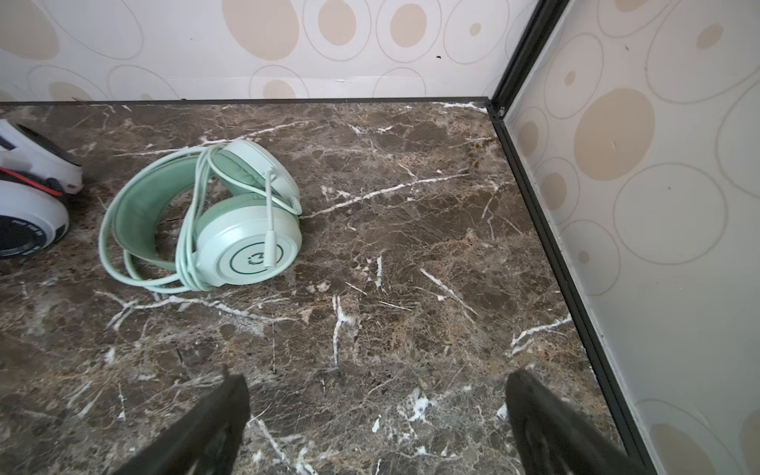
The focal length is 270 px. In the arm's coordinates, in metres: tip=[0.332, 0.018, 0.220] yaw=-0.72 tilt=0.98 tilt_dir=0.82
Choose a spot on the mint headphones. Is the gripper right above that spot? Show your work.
Mint headphones: at (244, 234)
Spot straight below the gripper: (365, 392)
Gap right in the image ~ -0.116 m
Gap up in the image ~ 0.119 m
Image right, in the arm's axes = (cos(yaw), sin(yaw)) = (cos(-0.72), sin(-0.72)) = (0.752, -0.659)
Image up, in the arm's axes = (-sin(yaw), cos(yaw)) = (0.659, 0.752)
Move = gap right * image right + gap up * image up = -0.116 * (0.752, -0.659) + 0.119 * (0.659, 0.752) = (-0.009, 0.166) m
New position = tip + move = (0.332, 0.018) + (-0.009, 0.166) = (0.323, 0.184) m
Length of the move = sqrt((-0.009)**2 + 0.166**2) = 0.166 m
Lined up (within 0.02 m)? 0.166 >= 0.02, so no
